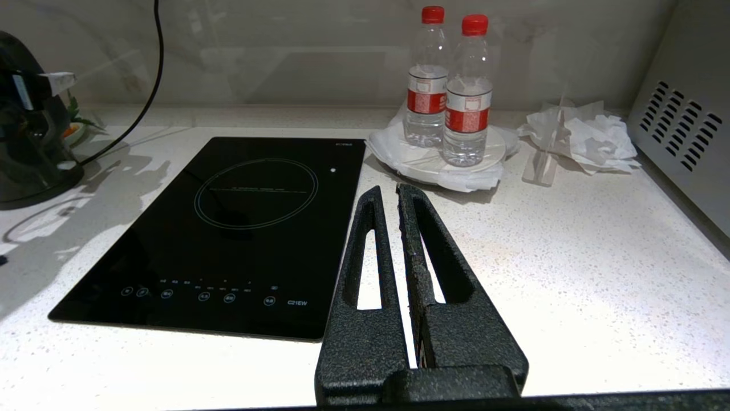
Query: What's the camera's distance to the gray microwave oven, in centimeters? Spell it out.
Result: Fifty-one centimetres
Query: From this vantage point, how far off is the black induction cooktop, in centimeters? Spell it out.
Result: Forty-seven centimetres
